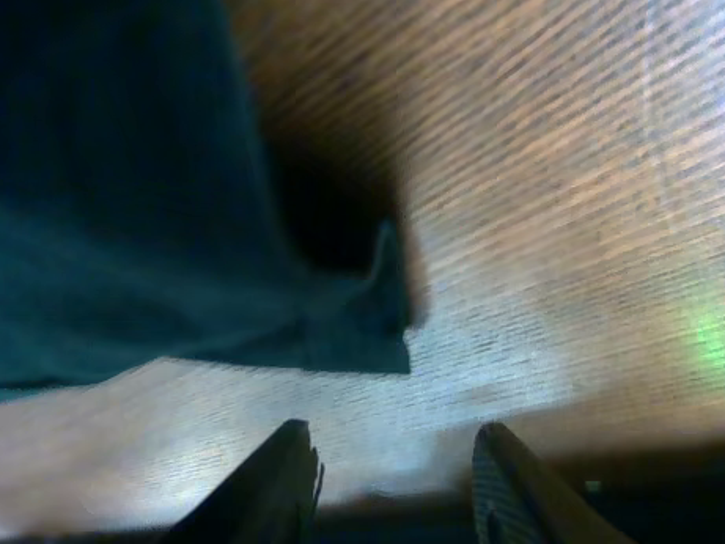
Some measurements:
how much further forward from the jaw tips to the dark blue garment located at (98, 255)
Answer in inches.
0.6 inches.
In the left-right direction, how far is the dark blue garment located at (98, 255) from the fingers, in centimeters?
5.6 centimeters left.
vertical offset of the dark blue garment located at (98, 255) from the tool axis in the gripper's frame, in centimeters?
3.2 centimeters up.
